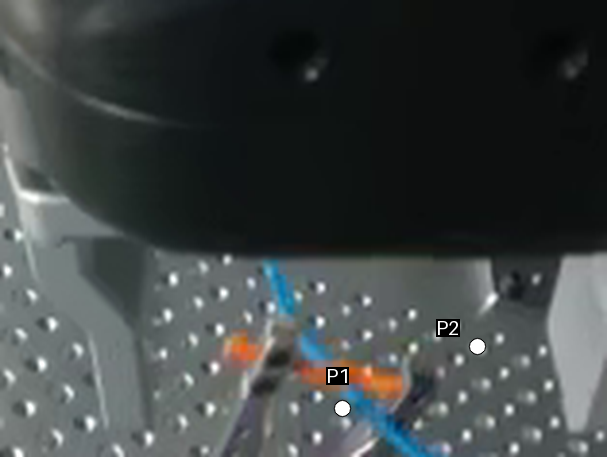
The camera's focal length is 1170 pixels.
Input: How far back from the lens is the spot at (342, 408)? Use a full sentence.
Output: From the viewpoint of this photo, the spot at (342, 408) is 42.5 centimeters away.
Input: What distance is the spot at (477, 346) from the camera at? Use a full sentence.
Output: Looking through the camera, the spot at (477, 346) is about 47.9 centimeters away.
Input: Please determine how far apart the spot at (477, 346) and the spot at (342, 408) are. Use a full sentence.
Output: The spot at (477, 346) and the spot at (342, 408) are 8.1 centimeters apart.
